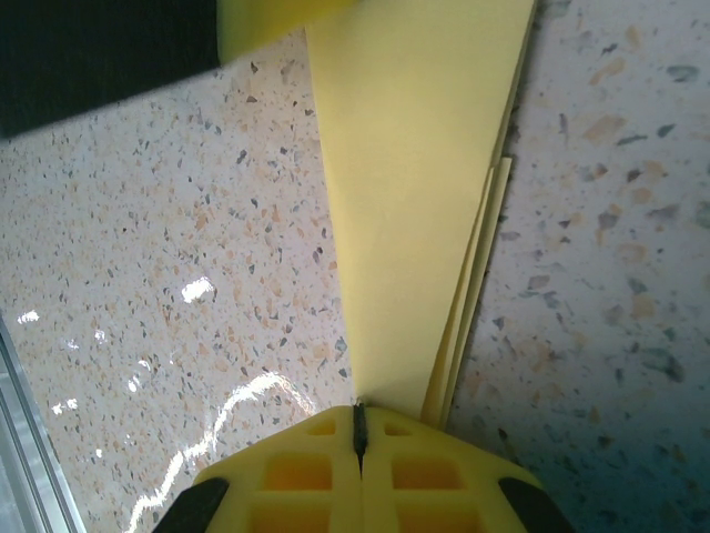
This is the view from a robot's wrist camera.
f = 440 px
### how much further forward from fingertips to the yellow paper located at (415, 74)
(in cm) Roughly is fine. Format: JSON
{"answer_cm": 2}

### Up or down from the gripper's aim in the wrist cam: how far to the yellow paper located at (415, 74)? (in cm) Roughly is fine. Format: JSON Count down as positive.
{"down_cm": -7}

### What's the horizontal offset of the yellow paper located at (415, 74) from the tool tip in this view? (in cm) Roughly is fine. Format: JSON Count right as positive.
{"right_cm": 1}

